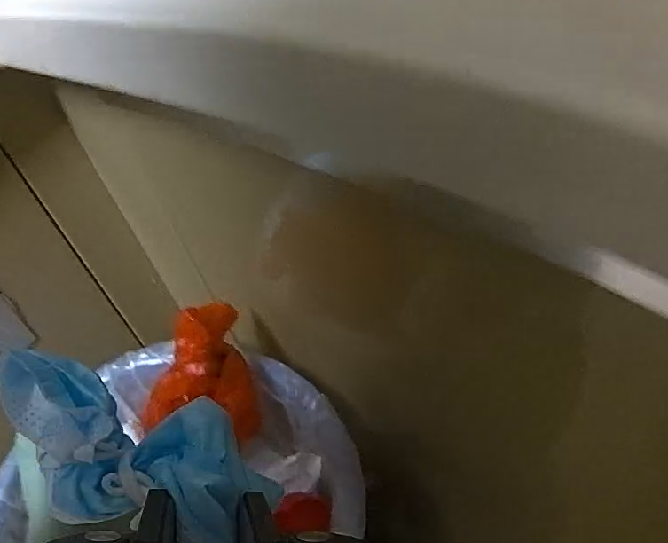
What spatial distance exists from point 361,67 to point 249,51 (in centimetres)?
4.1

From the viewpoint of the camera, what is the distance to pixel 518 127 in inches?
5.45

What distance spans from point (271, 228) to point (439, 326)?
0.314 feet

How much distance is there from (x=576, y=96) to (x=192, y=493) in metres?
0.117

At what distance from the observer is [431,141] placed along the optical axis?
0.161 metres

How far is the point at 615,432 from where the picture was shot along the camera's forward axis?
0.719 feet

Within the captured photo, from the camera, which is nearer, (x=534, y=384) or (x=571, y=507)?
(x=534, y=384)

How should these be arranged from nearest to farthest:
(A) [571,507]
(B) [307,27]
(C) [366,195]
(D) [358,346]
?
(B) [307,27]
(C) [366,195]
(A) [571,507]
(D) [358,346]

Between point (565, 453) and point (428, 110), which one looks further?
point (565, 453)

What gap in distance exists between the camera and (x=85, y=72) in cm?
26.2

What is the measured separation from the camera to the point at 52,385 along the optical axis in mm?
160

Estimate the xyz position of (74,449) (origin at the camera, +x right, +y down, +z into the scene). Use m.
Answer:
(-0.065, 0.045, 0.154)

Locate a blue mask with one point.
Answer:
[135, 453]

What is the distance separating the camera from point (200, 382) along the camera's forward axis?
0.349 metres

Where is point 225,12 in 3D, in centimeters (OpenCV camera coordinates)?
(-3.0, -8.1, 19.3)

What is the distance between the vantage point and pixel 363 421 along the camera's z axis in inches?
15.67

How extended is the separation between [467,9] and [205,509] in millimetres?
138

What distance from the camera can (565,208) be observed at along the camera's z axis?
145mm
